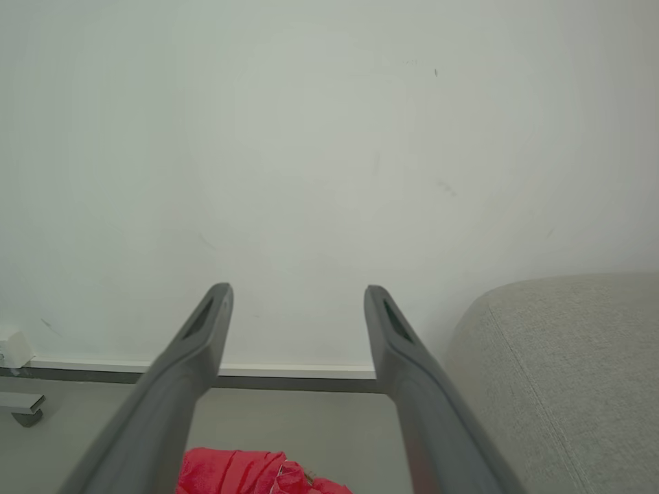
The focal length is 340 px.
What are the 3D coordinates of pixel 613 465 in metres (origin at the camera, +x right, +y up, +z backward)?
(0.196, -0.150, -0.220)

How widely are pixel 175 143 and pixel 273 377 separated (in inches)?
20.46

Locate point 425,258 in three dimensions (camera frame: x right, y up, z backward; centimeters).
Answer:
(16.4, -2.1, -59.2)

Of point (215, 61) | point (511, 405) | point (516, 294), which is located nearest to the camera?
point (511, 405)

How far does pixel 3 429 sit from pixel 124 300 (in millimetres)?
443

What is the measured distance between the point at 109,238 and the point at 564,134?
0.80m

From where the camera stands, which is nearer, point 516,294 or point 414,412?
point 414,412

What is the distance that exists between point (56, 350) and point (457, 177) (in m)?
1.01

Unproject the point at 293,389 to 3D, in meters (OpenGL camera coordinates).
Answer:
(-0.085, -0.331, -0.740)

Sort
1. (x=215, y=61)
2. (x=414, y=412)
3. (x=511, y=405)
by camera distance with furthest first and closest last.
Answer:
(x=215, y=61) > (x=511, y=405) > (x=414, y=412)

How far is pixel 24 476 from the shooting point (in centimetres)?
55.6

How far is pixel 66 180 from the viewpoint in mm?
595

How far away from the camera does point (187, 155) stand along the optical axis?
0.56 metres

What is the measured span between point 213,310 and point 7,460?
0.93 metres

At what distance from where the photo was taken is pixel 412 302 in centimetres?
62.9

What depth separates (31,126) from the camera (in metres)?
0.56

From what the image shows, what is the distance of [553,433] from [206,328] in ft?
1.00

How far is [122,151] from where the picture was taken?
56.5 centimetres

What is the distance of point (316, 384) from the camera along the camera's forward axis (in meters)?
0.73

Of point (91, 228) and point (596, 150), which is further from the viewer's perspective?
point (91, 228)

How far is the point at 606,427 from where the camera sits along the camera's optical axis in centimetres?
24.3

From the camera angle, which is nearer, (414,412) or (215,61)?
(414,412)

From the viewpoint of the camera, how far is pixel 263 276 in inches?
25.03
